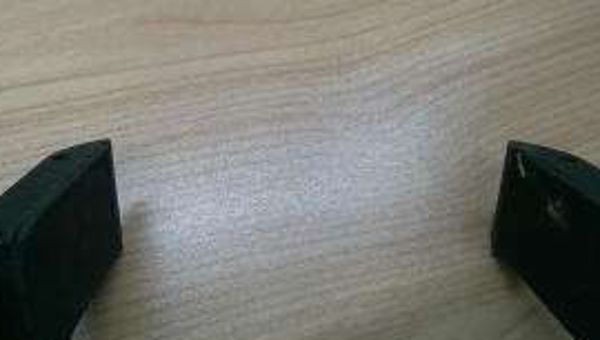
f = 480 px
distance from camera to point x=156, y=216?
104 mm
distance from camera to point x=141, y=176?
108 mm
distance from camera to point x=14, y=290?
58 mm
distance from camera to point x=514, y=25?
136 mm
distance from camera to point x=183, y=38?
124 mm
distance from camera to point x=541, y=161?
83 mm
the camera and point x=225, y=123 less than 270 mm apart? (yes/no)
yes
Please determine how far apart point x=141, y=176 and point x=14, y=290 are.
52 mm
